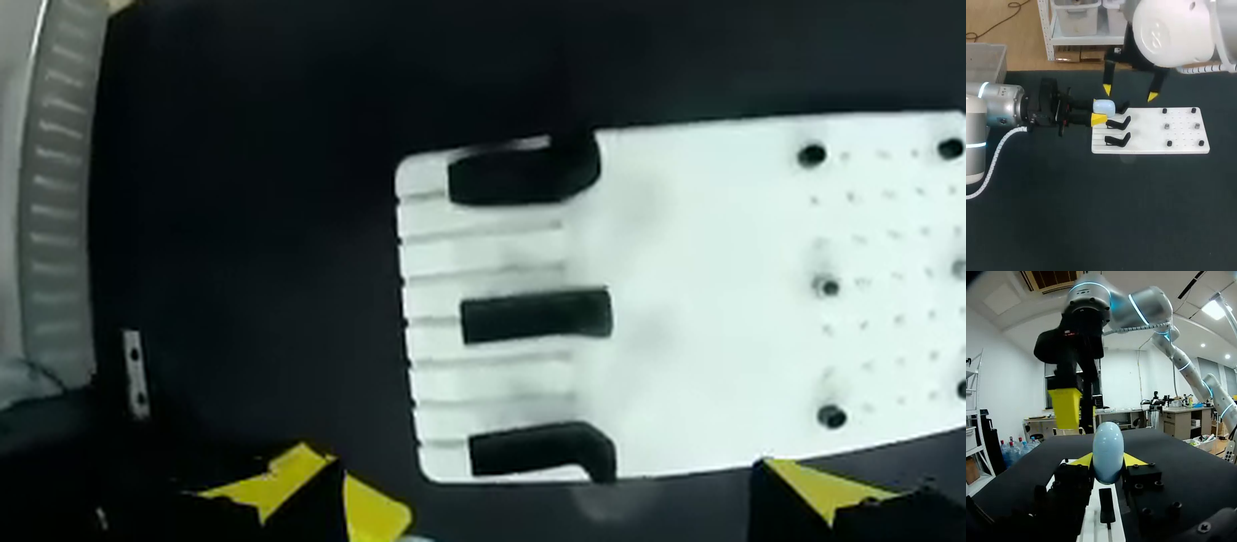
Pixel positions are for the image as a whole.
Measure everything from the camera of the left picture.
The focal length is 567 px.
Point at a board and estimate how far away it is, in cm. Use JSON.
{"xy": [737, 276], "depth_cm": 24.5}
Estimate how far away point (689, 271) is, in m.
0.248
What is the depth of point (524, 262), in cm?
25.7
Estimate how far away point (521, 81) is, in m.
0.265
